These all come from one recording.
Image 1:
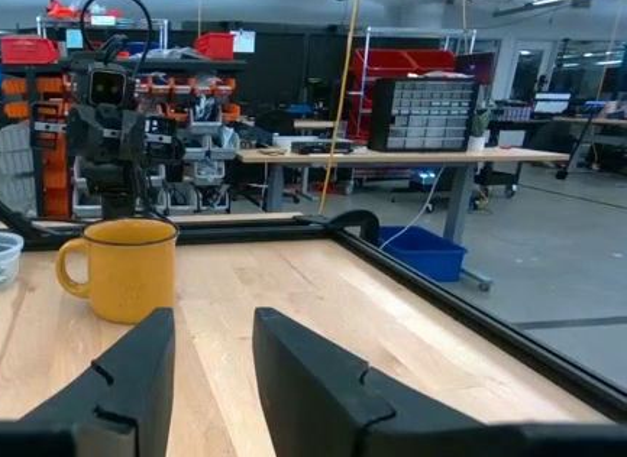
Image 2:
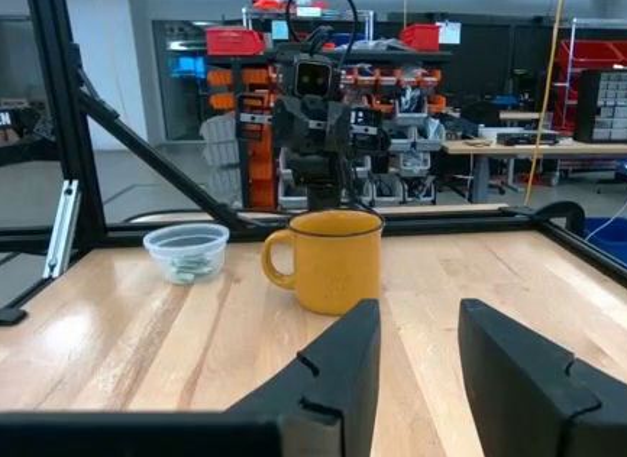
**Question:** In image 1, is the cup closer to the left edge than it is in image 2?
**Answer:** yes

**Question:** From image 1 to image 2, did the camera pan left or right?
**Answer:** left

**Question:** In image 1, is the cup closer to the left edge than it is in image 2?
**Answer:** yes

